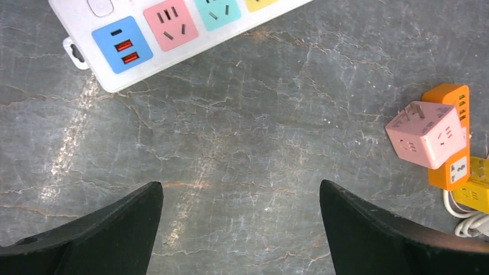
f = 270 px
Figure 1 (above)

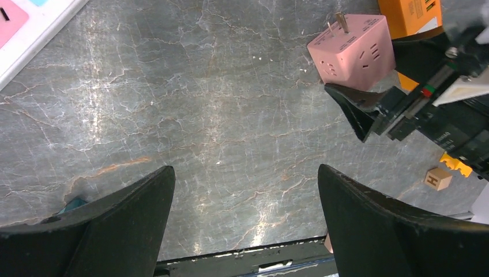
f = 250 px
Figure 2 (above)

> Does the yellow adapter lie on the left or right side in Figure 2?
right
